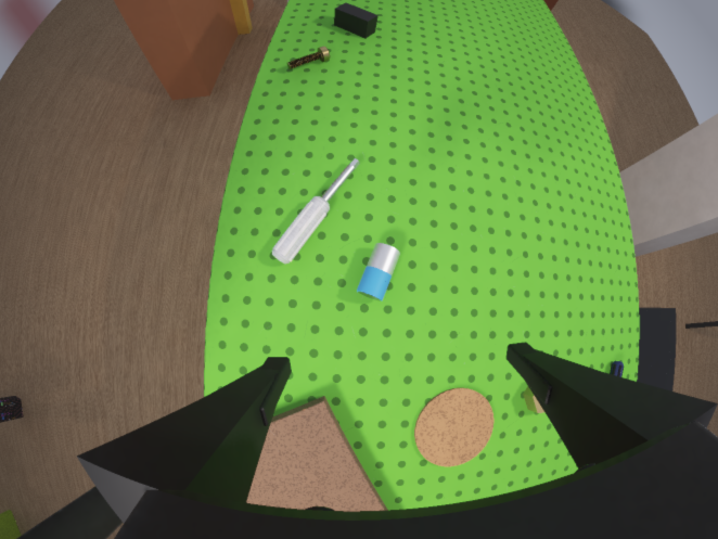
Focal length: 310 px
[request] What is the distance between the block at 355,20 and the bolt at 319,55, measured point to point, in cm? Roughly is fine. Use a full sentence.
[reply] The 3D distance between the block at 355,20 and the bolt at 319,55 comes to 9 centimeters.
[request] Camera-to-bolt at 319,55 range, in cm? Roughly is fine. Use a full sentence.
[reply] The estimated depth of the bolt at 319,55 from the camera is 34 centimeters.
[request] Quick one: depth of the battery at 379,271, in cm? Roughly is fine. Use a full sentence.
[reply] Along the camera's viewing axis, the battery at 379,271 is 28 centimeters out.
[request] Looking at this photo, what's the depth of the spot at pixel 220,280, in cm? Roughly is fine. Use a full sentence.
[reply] Measured from the camera, the spot at pixel 220,280 is 29 centimeters away.
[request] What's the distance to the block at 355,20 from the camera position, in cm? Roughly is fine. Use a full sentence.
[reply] The z-distance from the camera to the block at 355,20 is 34 centimeters.
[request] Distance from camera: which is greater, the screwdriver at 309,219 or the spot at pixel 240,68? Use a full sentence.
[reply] Of the screwdriver at 309,219 and the spot at pixel 240,68, the one sitting further away is the spot at pixel 240,68.
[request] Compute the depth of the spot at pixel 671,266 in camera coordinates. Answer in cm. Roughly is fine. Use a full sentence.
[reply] The camera is separated from the spot at pixel 671,266 by 133 centimeters.
